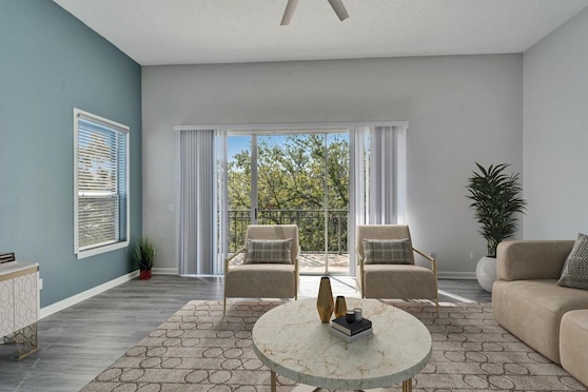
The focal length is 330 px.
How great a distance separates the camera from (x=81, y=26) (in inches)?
153

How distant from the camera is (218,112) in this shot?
16.4ft

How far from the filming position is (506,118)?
451 centimetres

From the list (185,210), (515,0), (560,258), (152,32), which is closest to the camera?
(560,258)

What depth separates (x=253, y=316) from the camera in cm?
321

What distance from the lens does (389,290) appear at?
320 cm

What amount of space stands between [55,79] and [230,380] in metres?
3.45

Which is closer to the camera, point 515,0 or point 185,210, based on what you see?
point 515,0

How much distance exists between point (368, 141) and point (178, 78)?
3.03m

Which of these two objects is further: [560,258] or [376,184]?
[376,184]

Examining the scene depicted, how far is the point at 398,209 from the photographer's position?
15.1 ft

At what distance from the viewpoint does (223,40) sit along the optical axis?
4.22 m

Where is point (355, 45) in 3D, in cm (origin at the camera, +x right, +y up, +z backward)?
(83, 199, -431)

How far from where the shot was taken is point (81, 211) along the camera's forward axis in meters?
3.90

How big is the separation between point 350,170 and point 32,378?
3896 millimetres

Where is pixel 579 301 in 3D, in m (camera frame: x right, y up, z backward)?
(1.98, -0.73, -2.16)

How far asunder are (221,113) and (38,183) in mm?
2484

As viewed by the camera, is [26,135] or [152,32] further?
[152,32]

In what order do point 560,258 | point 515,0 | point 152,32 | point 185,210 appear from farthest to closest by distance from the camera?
1. point 185,210
2. point 152,32
3. point 515,0
4. point 560,258

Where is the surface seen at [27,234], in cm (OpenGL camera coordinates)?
(-248, -36, -315)

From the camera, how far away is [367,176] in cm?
468

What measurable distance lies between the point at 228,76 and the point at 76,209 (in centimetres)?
272

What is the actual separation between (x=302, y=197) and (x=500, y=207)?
105 inches
